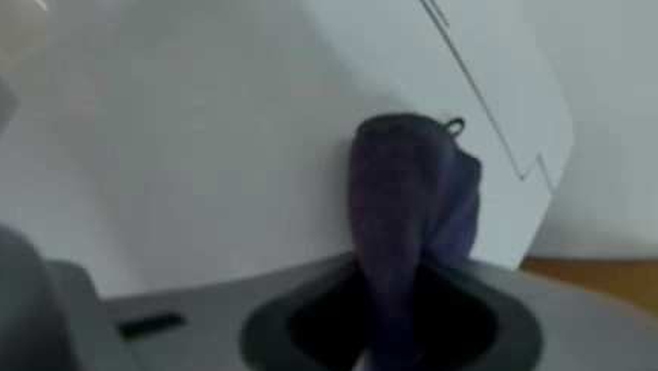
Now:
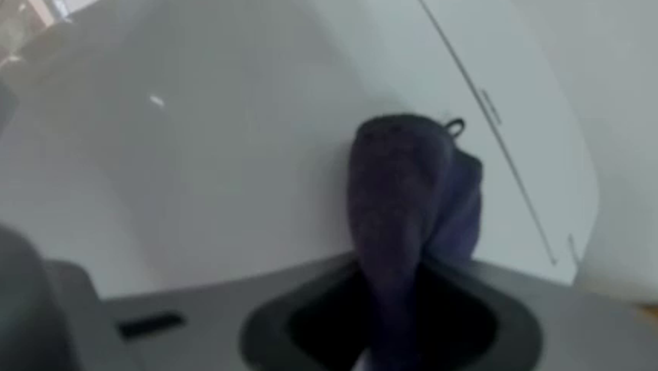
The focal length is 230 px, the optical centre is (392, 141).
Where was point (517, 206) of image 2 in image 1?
[471, 105]
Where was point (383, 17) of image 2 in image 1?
out of view
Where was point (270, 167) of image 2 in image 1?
[206, 26]
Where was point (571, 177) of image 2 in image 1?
[538, 100]
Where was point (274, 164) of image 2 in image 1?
[210, 24]
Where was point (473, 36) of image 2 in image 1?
out of view
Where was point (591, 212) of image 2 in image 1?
[564, 142]
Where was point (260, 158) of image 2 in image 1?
[199, 19]
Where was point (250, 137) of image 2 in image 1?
[193, 4]
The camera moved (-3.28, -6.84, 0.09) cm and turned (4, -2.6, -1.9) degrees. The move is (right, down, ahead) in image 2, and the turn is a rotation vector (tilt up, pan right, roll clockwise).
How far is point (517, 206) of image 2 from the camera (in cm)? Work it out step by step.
In image 1: (471, 105)
Lens distortion: too large to triangulate
Depth by eye ≈ 17.5 cm
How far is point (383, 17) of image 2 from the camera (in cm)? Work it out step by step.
In image 1: out of view, so can't triangulate
Depth by eye ≈ 15.7 cm
